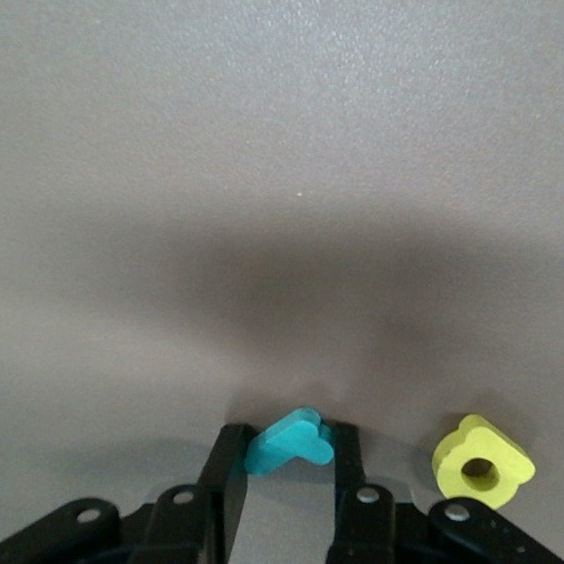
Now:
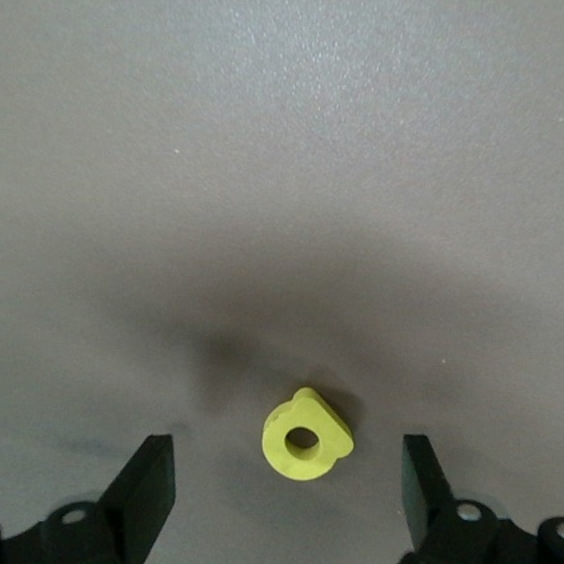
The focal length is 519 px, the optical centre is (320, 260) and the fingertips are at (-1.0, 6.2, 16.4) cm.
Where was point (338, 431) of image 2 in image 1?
[515, 456]
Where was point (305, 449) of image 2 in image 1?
[483, 479]
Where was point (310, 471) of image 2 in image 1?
[493, 502]
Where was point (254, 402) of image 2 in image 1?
[417, 438]
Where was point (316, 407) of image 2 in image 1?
[489, 434]
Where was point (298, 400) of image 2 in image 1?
[468, 430]
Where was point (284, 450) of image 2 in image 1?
[462, 484]
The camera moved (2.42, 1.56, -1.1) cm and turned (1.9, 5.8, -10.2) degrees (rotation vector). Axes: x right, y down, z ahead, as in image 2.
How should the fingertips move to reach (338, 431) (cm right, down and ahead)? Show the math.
Match in image 1: (515, 456)
Lens distortion: small
Without the rotation = (515, 456) rotated by (-1.9, -5.8, 10.2) degrees = (421, 496)
Parallax in x = 421 - 338 = 83 px
Pixels from centre = 421 - 320 = 101 px
Depth = (focal length · move right - pixels from centre · move ahead) / parallax = (519 · 2.42 - 101 · (-1.1)) / 83 = (1255.98 - (-111.1)) / 83 = 1367.08 / 83 = 16.5 cm
Right of the camera = (x - centre x) · depth / focal length = (338 - 320) · 16.5 / 519 = 0.6 cm
Down from the camera = (y - centre y) · depth / focal length = (431 - 260) · 16.5 / 519 = 5.4 cm
From the fingertips = (right, down, depth) - fingertips = (0.6, 5.4, 16.5) - (-1.0, 6.2, 16.4) = (1.6, -0.8, 0.1) cm
Would closing now pinch that exact spot? yes
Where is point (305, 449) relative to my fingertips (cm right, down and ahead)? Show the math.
Match in image 1: (483, 479)
Lens distortion: small
Without the rotation = (483, 479) rotated by (-1.9, -5.8, 10.2) degrees = (387, 515)
Parallax in x = 387 - 305 = 82 px
Pixels from centre = 387 - 320 = 67 px
Depth = (focal length · move right - pixels from centre · move ahead) / parallax = (519 · 2.42 - 67 · (-1.1)) / 82 = (1255.98 - (-73.7)) / 82 = 1329.68 / 82 = 16.2 cm
Right of the camera = (x - centre x) · depth / focal length = (305 - 320) · 16.2 / 519 = -0.5 cm
Down from the camera = (y - centre y) · depth / focal length = (449 - 260) · 16.2 / 519 = 5.9 cm
From the fingertips = (right, down, depth) - fingertips = (-0.5, 5.9, 16.2) - (-1.0, 6.2, 16.4) = (0.5, -0.3, -0.2) cm
Would closing now pinch that exact spot? yes
